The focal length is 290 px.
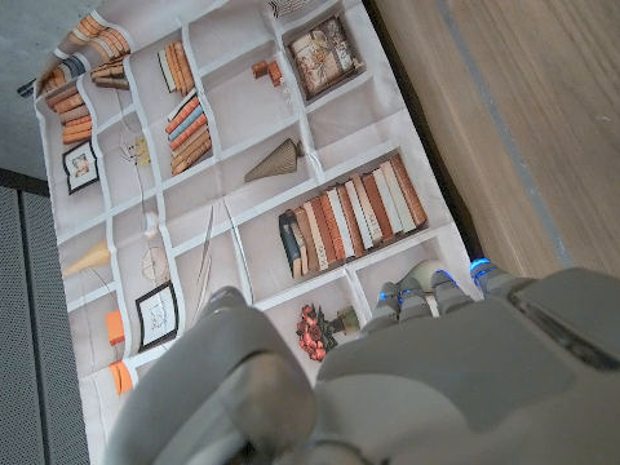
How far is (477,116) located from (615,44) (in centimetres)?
18.0

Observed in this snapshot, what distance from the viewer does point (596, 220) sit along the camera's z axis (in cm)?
17.7

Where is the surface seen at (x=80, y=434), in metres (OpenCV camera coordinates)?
(-0.902, 0.741, 1.198)

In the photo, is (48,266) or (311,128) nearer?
(311,128)

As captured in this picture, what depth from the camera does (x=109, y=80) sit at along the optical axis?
77.1 cm

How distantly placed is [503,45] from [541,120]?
6.5 centimetres

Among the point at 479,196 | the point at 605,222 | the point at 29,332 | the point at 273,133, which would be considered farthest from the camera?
the point at 29,332

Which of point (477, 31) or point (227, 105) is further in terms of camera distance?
point (227, 105)

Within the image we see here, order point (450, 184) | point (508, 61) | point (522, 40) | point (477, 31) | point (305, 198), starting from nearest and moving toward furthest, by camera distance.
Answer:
point (522, 40)
point (508, 61)
point (477, 31)
point (450, 184)
point (305, 198)

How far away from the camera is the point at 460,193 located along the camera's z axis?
44.3 cm

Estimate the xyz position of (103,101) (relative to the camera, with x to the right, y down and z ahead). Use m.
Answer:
(-0.497, -0.292, 0.769)

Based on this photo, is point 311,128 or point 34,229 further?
point 34,229

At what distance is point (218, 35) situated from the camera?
696 mm

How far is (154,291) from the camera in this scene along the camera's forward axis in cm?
63.5

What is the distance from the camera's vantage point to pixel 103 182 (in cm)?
73.9

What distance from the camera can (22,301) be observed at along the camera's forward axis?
124.7 cm

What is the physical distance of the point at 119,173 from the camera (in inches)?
28.73

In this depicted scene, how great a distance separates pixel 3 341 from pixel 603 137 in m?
1.70

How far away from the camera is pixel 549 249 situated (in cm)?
24.4

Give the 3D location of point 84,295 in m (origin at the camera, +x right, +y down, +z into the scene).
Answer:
(-0.505, 0.132, 0.696)

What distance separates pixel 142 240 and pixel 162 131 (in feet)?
0.78

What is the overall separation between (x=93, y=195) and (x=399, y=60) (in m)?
0.74

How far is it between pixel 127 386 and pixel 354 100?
70.2 cm
